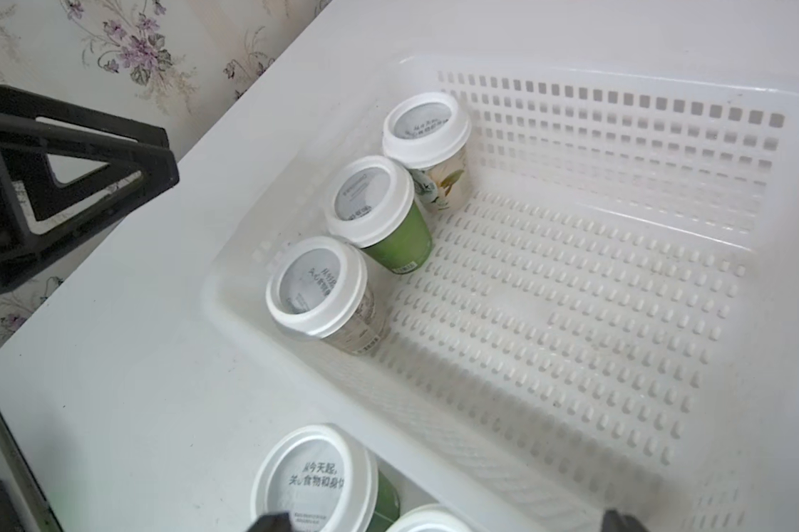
(1) If someone subtracted the length of the white basket at pixel column 619, row 354 from the length of the yogurt cup at pixel column 429, row 122 and got a positive number, did they make an error?
Solution: yes
(2) Held up at the same distance, which would hide a larger area of the wall behind it, the white basket at pixel column 619, row 354 or the yogurt cup at pixel column 429, row 122?
Solution: the white basket
